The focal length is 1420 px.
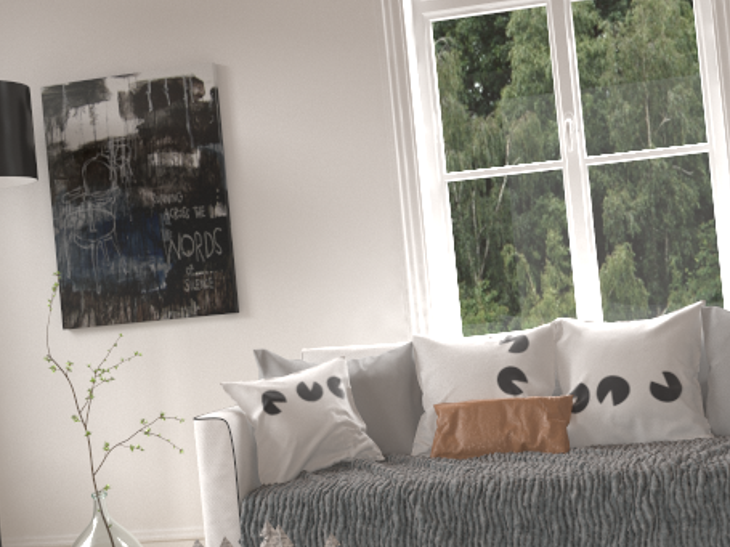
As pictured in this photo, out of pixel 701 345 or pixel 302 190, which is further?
pixel 302 190

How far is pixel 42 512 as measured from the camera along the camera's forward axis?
5373 mm

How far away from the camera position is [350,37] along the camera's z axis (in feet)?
16.5

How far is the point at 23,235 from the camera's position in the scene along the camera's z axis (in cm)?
538

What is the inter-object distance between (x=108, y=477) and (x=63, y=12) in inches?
68.4

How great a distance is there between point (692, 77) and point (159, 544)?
2547mm

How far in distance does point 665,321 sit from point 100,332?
7.21 feet

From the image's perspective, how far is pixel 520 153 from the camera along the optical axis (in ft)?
16.7

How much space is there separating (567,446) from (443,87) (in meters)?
1.69

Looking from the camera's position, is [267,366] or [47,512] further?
[47,512]

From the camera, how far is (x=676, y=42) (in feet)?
16.2

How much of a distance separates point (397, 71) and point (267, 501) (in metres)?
1.77

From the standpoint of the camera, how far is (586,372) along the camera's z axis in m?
4.10

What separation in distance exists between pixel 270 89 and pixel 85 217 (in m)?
0.84

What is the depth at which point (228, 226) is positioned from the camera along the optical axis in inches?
202

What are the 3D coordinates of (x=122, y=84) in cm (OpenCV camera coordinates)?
(-89, -69, 523)

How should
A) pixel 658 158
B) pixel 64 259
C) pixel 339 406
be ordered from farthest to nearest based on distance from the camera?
1. pixel 64 259
2. pixel 658 158
3. pixel 339 406

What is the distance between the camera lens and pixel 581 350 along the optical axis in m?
4.17

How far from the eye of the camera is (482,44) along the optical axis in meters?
5.12

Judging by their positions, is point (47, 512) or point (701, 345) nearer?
point (701, 345)

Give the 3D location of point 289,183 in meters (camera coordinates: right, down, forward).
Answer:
(-0.27, -0.32, 5.10)

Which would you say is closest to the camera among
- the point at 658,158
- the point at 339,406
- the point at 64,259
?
the point at 339,406

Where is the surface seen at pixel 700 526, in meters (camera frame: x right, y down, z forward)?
(0.85, 0.64, 3.58)
